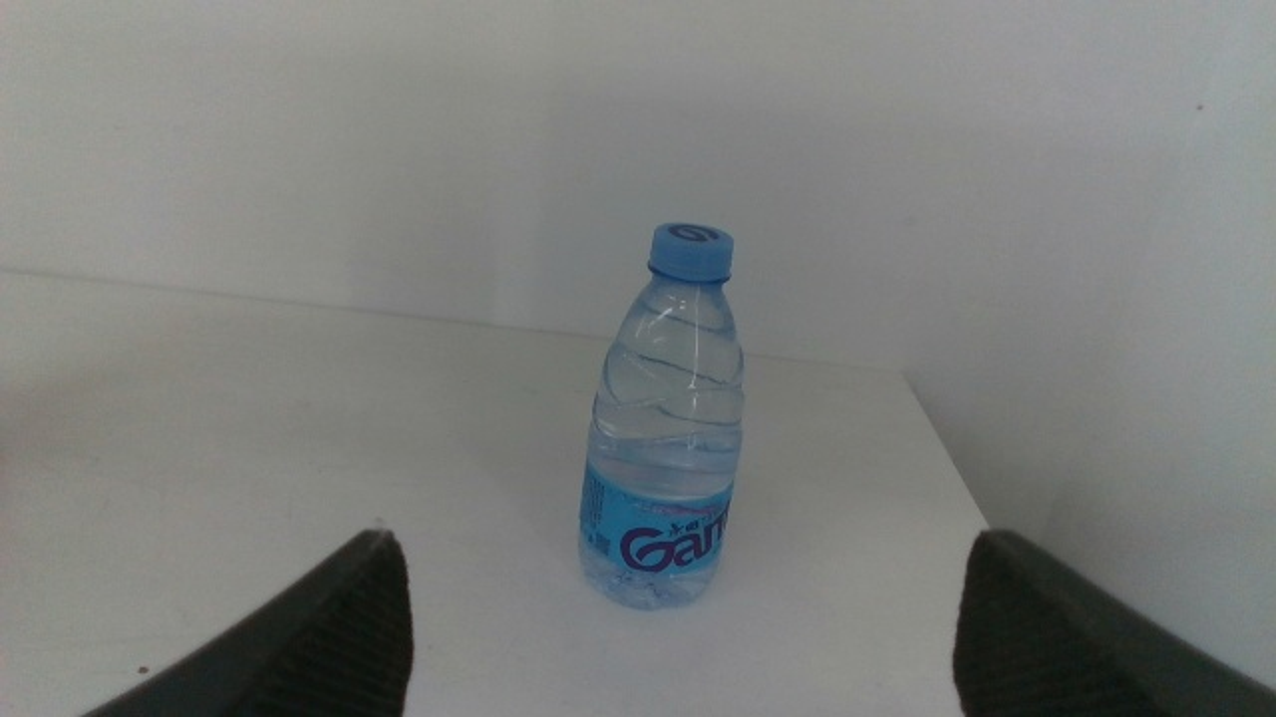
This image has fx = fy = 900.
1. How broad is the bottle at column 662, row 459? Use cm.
6.2 centimetres, roughly.
